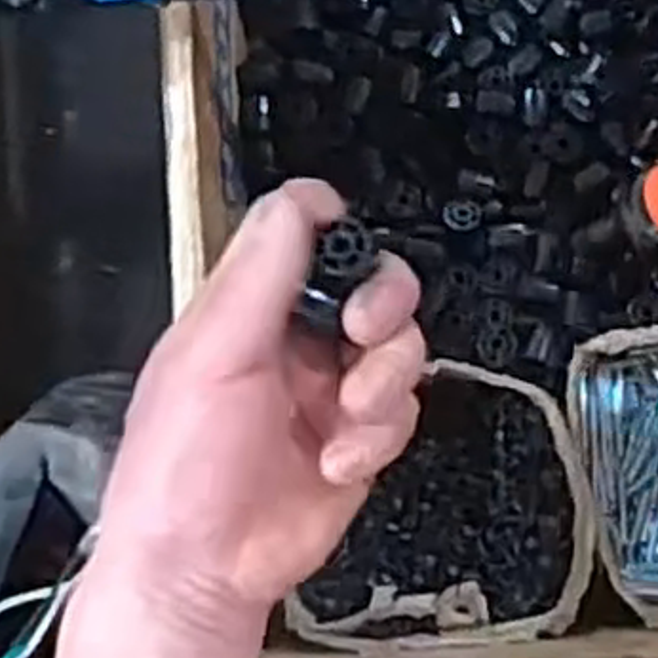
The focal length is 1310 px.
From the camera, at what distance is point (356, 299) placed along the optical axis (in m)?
0.467

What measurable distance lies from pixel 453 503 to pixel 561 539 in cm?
6.2

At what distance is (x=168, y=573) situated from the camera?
459mm

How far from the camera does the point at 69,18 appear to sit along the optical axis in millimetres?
860

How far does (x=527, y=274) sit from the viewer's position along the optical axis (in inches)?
28.46

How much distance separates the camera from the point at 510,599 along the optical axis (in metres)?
0.687

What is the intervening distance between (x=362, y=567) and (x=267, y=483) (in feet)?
0.834

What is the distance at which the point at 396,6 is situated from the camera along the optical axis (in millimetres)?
751

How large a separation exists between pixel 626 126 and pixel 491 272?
11.2 cm

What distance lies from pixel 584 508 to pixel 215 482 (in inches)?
10.67

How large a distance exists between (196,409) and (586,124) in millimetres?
360

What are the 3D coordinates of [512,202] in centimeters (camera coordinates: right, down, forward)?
(10.3, -7.1, 72.7)

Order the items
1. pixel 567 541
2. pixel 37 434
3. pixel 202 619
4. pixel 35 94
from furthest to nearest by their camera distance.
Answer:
pixel 35 94
pixel 567 541
pixel 37 434
pixel 202 619

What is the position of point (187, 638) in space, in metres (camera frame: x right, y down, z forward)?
(-0.046, 0.102, 0.459)

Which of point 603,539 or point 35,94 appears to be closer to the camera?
point 603,539

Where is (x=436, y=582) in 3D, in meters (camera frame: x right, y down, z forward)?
(0.057, 0.131, 0.696)

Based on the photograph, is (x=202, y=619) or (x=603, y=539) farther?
(x=603, y=539)

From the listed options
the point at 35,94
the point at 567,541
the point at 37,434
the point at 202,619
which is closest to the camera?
the point at 202,619

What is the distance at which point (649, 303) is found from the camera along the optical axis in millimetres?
704

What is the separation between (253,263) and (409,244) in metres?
0.277

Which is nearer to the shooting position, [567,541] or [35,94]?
[567,541]

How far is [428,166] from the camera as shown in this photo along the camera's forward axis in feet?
2.377

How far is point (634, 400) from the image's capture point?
2.341ft
